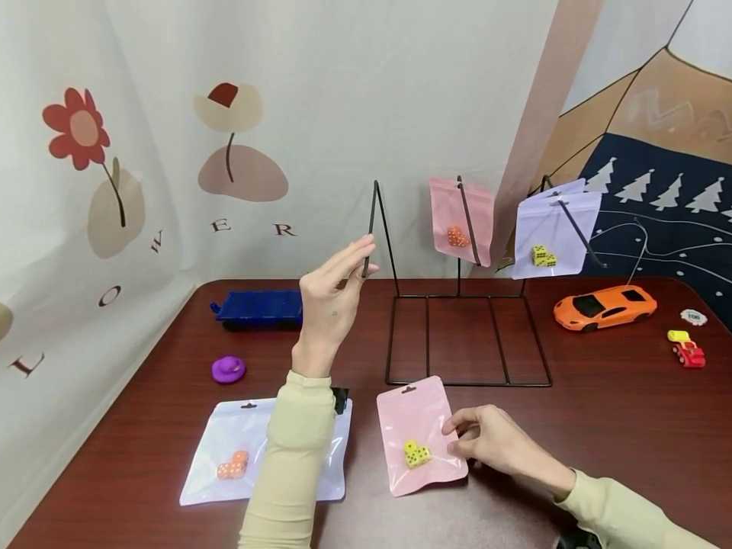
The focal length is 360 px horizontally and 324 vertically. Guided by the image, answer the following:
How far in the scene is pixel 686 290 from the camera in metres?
0.62

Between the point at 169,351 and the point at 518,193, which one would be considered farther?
the point at 169,351

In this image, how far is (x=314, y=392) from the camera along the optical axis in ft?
1.25

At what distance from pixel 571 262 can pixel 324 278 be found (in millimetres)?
359

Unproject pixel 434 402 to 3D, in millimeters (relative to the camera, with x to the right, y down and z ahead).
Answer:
(96, 199, 495)

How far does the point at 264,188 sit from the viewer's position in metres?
0.62

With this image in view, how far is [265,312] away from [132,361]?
21.8 cm

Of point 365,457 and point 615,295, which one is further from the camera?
point 615,295

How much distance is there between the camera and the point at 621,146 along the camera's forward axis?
0.50 meters

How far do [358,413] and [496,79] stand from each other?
1.763ft

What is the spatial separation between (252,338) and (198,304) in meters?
0.17

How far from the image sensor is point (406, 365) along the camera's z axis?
0.58m

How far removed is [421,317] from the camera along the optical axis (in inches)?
26.24

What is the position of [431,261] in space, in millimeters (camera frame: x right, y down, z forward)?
(130, -29, 702)

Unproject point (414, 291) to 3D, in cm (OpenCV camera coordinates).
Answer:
(9.6, 3.6, 70.1)

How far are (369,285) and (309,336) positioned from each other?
357 mm

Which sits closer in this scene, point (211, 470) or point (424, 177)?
point (211, 470)

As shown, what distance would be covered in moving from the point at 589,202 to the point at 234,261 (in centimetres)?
64.8

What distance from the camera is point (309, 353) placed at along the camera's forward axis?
39.2 cm

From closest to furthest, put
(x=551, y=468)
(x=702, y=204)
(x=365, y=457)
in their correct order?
(x=551, y=468)
(x=365, y=457)
(x=702, y=204)

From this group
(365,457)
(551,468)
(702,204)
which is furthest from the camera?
(702,204)

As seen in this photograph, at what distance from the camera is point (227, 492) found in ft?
1.52

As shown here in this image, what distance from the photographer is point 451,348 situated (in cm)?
60.4
